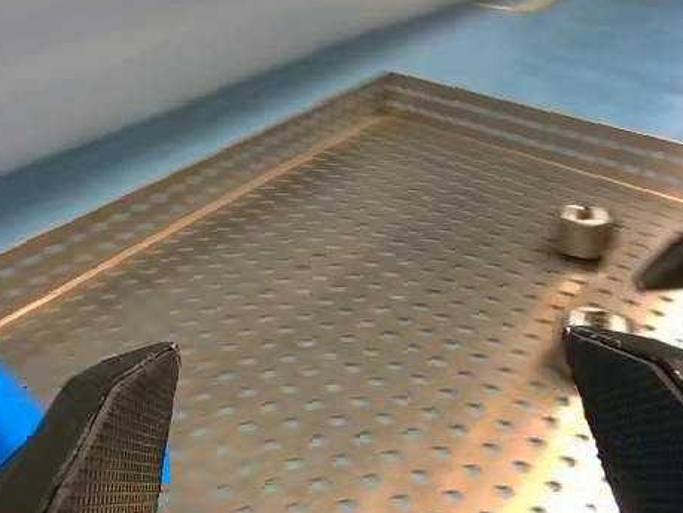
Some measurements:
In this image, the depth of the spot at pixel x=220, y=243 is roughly 14.6 in.
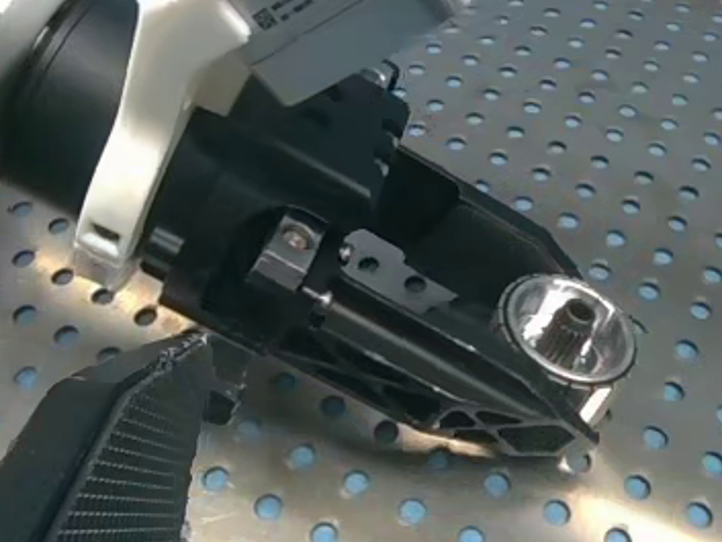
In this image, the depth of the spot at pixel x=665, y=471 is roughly 8.0 in.
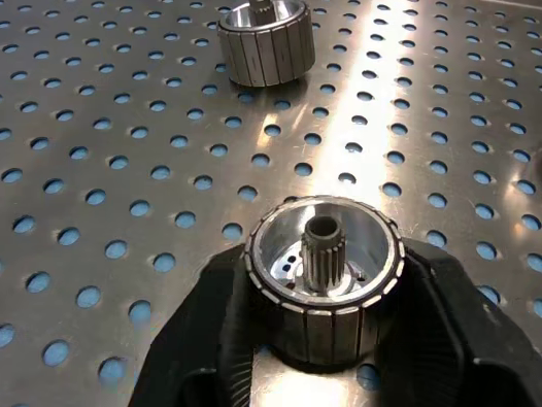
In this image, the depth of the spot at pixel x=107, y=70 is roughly 7.2 in.
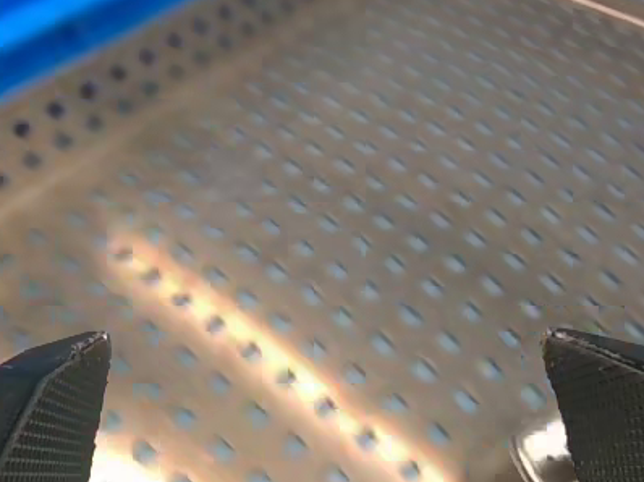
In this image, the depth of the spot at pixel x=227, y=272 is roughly 9.4 in.
